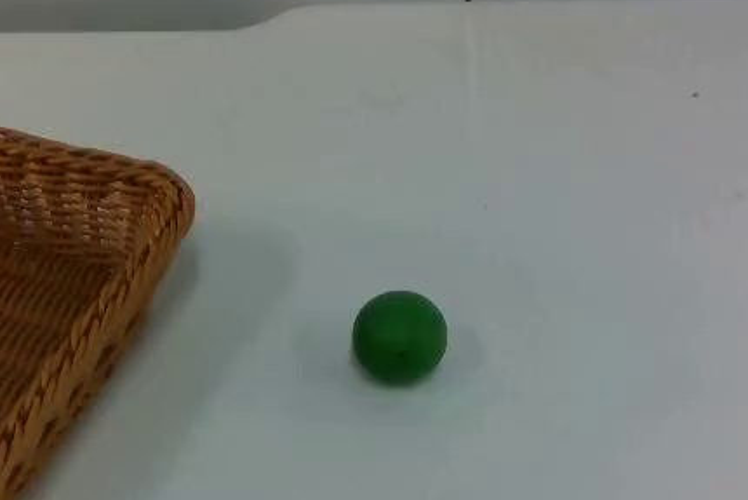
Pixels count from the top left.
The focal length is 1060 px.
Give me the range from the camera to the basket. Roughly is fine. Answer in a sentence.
The camera is separated from the basket by 460 millimetres.

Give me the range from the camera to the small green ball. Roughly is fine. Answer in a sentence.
The camera is separated from the small green ball by 477 millimetres.

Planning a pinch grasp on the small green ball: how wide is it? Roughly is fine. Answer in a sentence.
The breadth of the small green ball is about 43 millimetres.

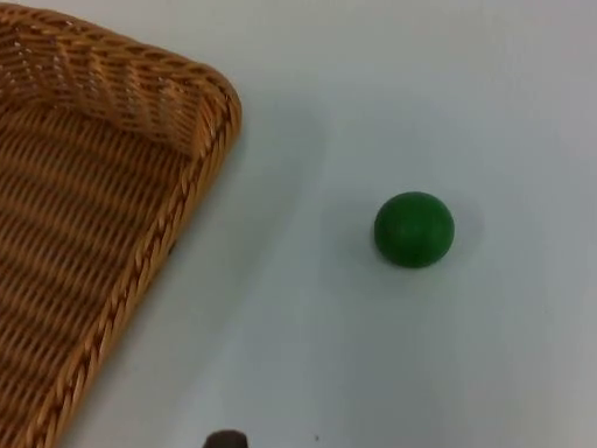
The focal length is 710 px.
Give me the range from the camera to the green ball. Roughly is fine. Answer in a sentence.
The camera is separated from the green ball by 382 millimetres.

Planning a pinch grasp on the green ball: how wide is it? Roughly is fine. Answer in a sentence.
The breadth of the green ball is about 44 millimetres.

